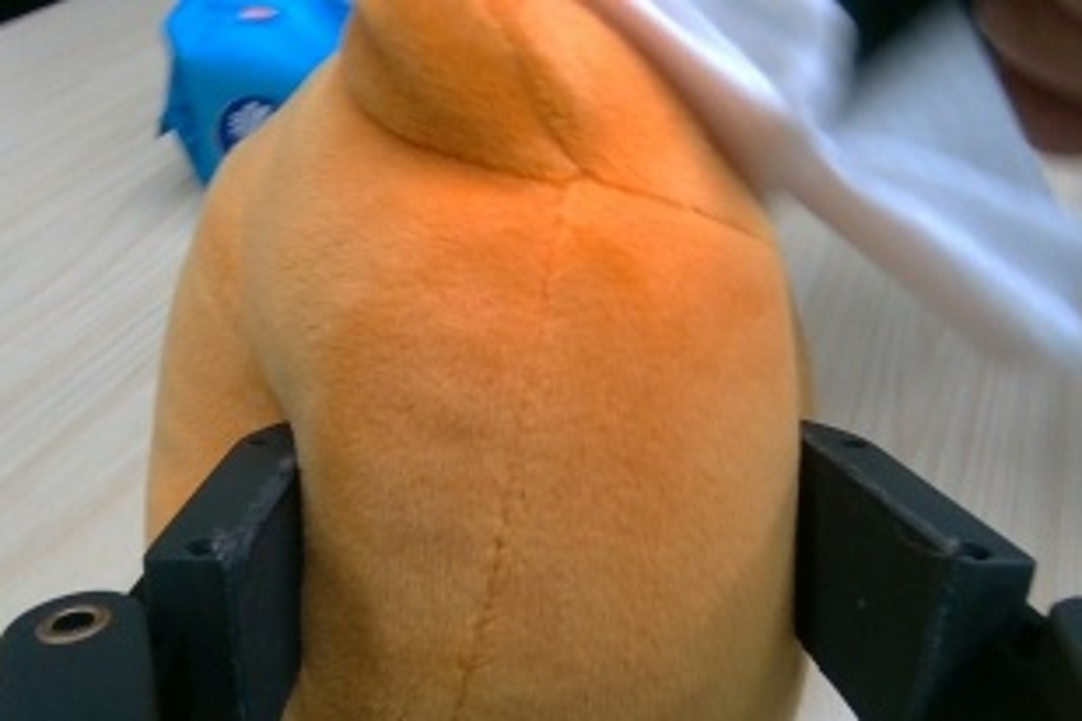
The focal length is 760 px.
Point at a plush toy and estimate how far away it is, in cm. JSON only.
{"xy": [481, 295], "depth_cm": 7.4}
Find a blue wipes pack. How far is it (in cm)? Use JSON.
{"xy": [250, 43], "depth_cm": 26.6}
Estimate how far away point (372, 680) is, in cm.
7.6
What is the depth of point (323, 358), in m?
0.077
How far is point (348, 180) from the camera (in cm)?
8.0
